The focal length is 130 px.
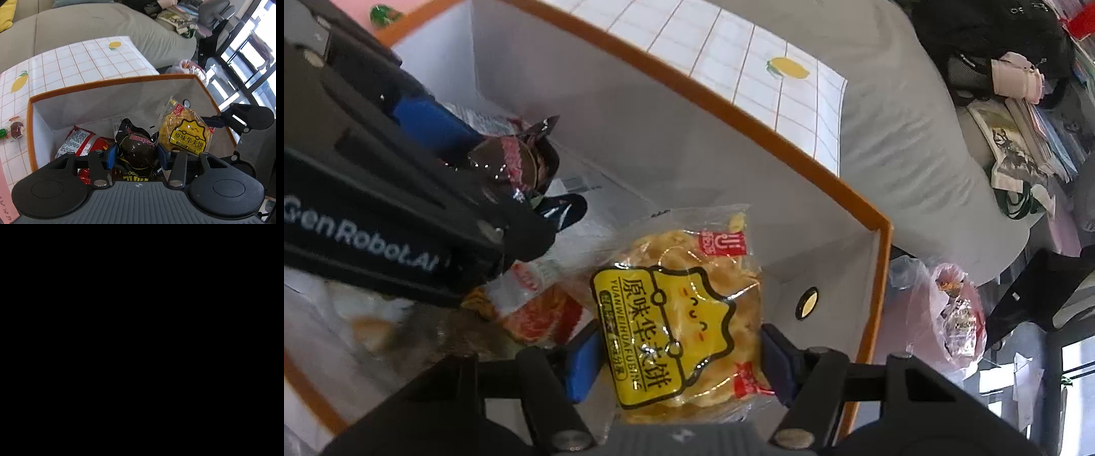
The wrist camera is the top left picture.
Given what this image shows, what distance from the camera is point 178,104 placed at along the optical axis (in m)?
0.202

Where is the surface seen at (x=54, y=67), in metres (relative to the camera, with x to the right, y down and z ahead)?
(-0.232, -0.131, 0.280)

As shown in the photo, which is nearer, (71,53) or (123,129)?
(123,129)

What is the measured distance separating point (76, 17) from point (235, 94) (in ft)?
6.616

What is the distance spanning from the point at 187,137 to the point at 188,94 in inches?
4.93

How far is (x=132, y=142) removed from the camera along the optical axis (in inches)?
4.98

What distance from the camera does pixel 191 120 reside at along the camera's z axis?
0.185 meters

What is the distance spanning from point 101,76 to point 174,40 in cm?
59.3

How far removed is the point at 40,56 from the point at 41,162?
360mm

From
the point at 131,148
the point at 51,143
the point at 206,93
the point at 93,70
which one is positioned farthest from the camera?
the point at 93,70

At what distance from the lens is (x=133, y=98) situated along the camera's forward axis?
225 millimetres

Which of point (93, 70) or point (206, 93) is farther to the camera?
point (93, 70)

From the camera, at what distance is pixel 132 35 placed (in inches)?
19.78

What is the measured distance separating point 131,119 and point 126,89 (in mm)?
92

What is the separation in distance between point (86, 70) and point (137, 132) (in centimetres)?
25.4

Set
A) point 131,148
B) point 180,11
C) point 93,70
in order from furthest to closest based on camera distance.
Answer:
point 180,11, point 93,70, point 131,148

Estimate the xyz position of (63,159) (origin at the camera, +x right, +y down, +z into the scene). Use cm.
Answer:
(-5.4, 3.1, 7.7)

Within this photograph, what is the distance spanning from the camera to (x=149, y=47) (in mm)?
600

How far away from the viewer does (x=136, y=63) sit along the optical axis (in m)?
0.370

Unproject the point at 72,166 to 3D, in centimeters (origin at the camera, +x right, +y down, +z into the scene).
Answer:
(-4.3, 3.3, 7.0)

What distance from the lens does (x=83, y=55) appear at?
0.330 metres

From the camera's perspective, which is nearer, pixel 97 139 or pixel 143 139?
pixel 143 139

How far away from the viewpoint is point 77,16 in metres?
0.437
